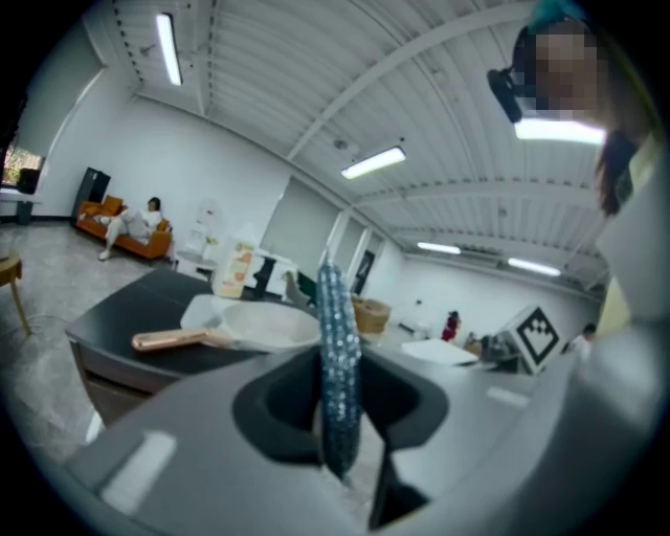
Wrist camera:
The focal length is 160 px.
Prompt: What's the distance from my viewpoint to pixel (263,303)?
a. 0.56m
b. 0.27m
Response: a. 0.56m

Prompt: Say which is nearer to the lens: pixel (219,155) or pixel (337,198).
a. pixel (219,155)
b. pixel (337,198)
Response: a. pixel (219,155)

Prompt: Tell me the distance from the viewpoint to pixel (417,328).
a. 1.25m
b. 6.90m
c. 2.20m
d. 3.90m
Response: d. 3.90m

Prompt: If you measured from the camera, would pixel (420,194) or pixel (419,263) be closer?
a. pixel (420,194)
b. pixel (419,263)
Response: a. pixel (420,194)

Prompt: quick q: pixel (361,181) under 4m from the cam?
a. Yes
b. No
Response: a. Yes

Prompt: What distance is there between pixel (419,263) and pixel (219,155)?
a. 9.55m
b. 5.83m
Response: b. 5.83m

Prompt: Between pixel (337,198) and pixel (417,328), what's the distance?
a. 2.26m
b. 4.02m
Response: b. 4.02m

